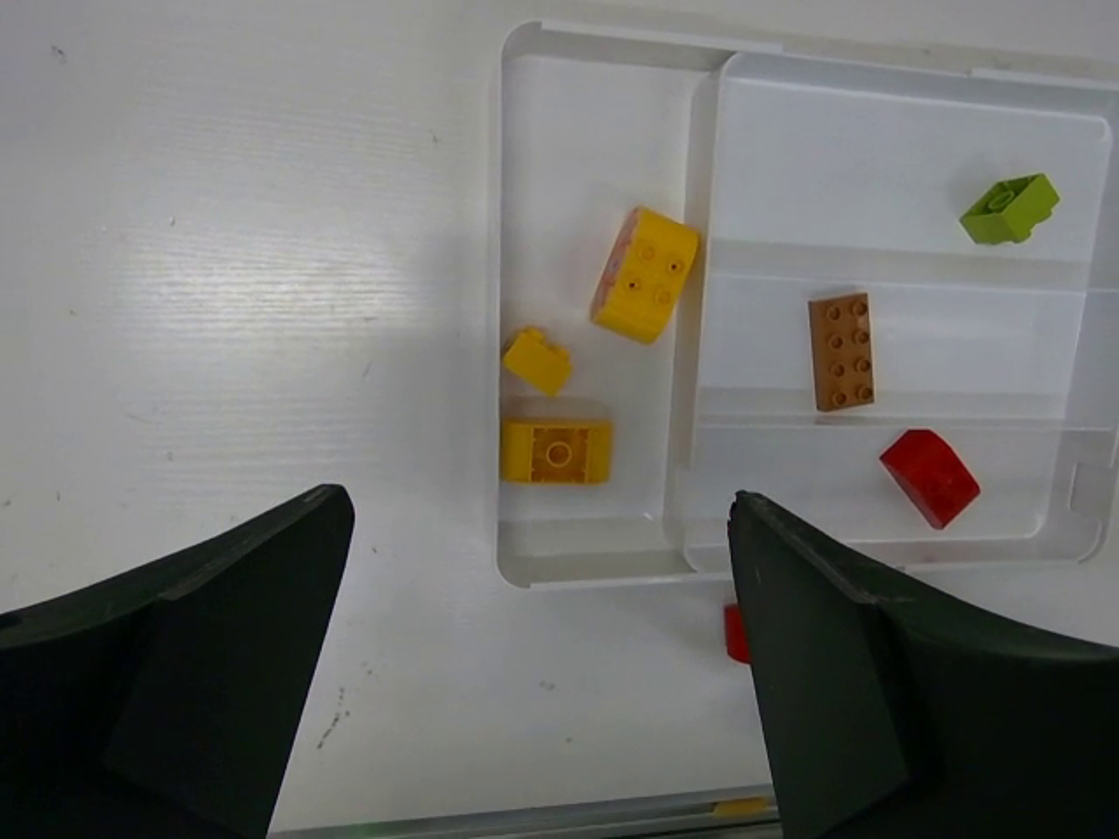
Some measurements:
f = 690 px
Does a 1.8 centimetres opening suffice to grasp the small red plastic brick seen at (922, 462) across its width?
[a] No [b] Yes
a
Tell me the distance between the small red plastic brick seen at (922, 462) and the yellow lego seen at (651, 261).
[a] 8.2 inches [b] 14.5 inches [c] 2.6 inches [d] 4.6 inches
a
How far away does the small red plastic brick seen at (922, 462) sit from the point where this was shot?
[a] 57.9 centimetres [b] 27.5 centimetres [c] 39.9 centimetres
c
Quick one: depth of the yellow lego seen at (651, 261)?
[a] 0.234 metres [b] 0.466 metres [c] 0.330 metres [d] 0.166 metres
c
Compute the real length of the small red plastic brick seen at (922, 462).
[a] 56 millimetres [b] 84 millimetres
a
